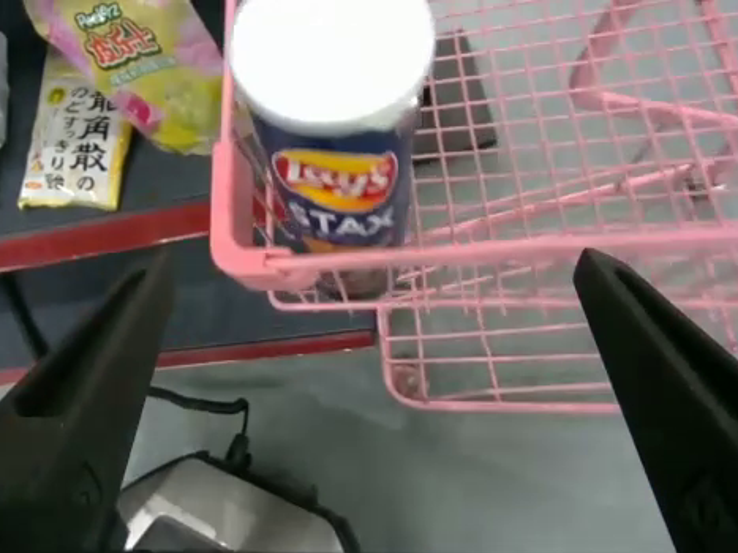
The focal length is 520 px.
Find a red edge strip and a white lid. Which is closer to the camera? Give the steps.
Red edge strip: pixel (351, 340), depth ≈ 89.0 cm
White lid: pixel (329, 56), depth ≈ 16.4 cm
Compare the depths: 16.4 < 89.0
Closer: white lid
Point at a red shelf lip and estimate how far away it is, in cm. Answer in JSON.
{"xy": [125, 231], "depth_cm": 58.6}
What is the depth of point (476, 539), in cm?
88.1
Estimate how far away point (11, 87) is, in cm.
68.7
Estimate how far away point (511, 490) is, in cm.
88.6
